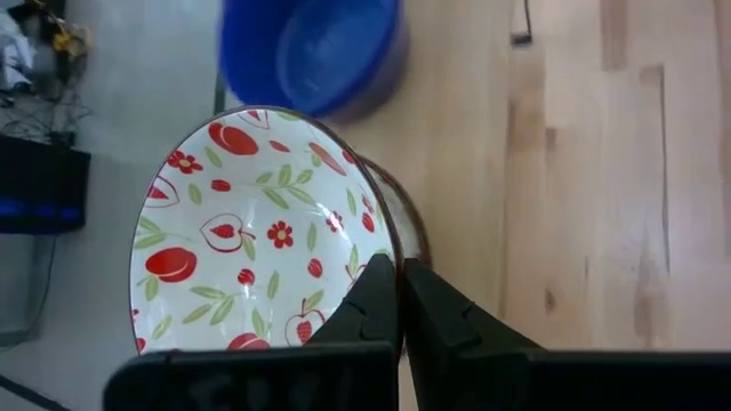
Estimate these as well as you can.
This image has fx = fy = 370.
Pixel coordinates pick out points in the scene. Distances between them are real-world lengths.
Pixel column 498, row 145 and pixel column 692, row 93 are 0.223 m apart.
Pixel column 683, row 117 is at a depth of 0.330 m.
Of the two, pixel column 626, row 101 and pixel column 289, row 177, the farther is pixel column 626, row 101.
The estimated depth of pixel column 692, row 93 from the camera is 0.329 m.
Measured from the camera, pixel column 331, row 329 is 0.064 m away.
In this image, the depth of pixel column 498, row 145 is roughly 0.256 m.
